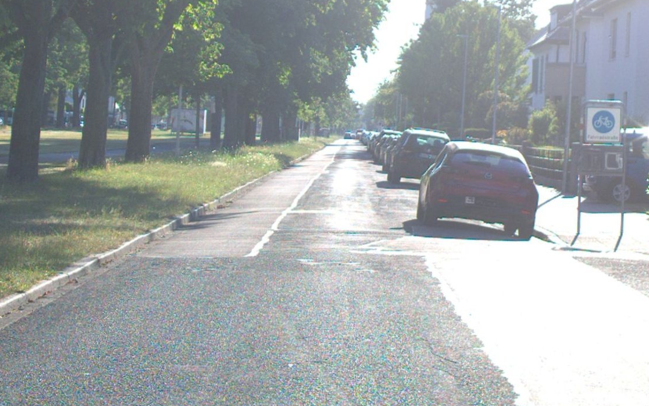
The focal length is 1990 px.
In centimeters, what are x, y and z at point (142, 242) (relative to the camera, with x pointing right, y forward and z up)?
(-233, 2547, -50)

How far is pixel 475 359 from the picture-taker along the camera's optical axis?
1363cm

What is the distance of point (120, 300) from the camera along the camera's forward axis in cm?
1804

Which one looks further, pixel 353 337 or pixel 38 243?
pixel 38 243

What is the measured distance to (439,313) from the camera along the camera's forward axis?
17.0 m

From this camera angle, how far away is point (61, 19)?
35.9m

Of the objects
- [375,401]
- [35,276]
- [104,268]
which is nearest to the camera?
[375,401]

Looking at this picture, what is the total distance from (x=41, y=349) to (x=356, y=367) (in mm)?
2353

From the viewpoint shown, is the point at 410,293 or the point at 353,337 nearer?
the point at 353,337

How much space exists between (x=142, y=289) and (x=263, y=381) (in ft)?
24.4

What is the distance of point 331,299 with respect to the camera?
18147 mm

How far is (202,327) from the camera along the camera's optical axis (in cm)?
1567

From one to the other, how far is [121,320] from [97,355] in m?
2.52

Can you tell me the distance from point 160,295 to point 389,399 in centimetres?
740

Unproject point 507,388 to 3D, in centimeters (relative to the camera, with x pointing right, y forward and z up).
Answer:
(113, 1236, -113)

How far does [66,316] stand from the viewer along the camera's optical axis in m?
16.7

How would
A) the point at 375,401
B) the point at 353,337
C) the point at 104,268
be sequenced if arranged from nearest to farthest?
the point at 375,401
the point at 353,337
the point at 104,268

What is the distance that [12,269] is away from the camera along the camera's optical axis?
1898cm

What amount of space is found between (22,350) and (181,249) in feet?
39.2

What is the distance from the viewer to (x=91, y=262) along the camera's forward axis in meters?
21.8

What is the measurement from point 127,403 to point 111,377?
4.00 ft

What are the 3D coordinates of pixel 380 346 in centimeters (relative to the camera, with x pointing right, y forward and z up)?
(40, 1429, -102)
